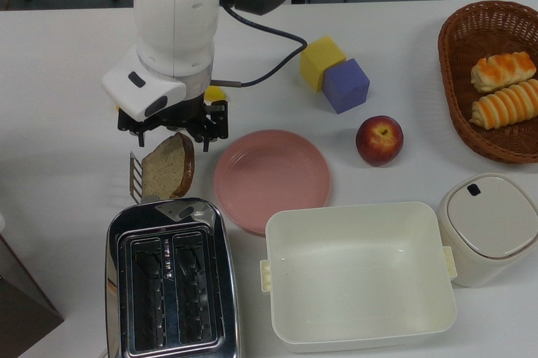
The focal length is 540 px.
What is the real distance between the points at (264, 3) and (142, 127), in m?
0.258
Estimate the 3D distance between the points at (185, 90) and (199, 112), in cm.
9.7
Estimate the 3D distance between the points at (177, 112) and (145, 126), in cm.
8.5
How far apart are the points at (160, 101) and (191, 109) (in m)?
0.072
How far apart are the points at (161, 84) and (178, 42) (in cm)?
7.0
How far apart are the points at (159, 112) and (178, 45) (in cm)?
14.4
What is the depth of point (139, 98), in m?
0.609
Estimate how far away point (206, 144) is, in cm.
80.5
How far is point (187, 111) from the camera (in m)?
0.688
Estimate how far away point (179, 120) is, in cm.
69.9
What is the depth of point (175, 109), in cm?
67.7
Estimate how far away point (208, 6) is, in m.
0.537
